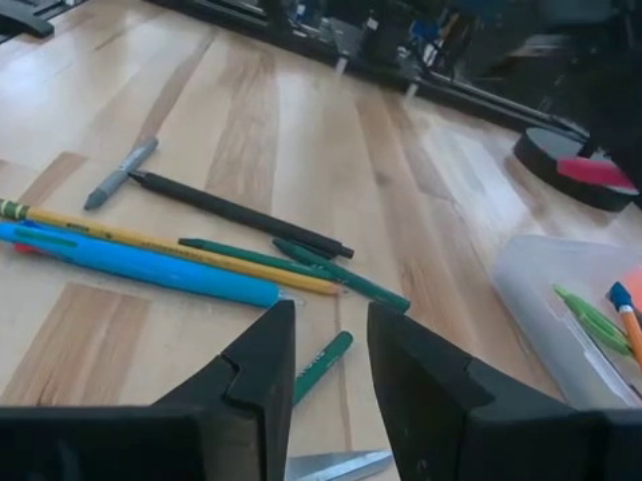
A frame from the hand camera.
(1) quick check: the yellow pencil seen at (151, 241) left or right of the tool tip
Solution: left
(2) From the tips of the fingers, how far is it to the blue pen seen at (130, 261), in cm? A rough figure will do.
Solution: 13
(3) For pointing straight at the green pencil seen at (321, 366), is the needed shift up or down in the camera frame?
Solution: down
